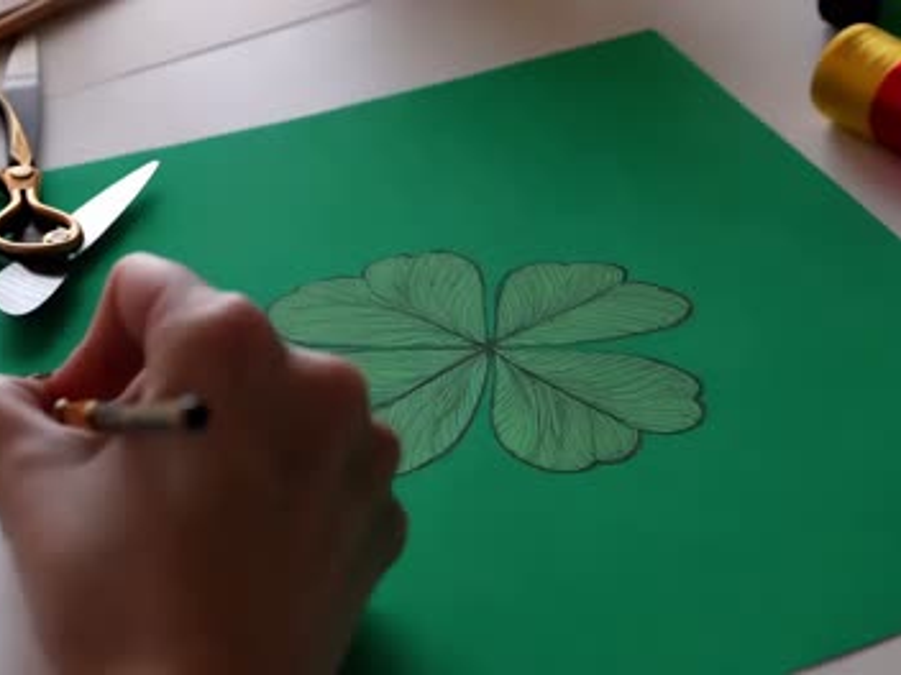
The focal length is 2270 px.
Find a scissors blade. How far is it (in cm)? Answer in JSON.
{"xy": [93, 223], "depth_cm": 75.6}
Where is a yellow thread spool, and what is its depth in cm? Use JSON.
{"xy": [856, 75], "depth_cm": 79.7}
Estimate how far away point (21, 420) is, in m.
0.598
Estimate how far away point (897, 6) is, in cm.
82.7
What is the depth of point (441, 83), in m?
0.842
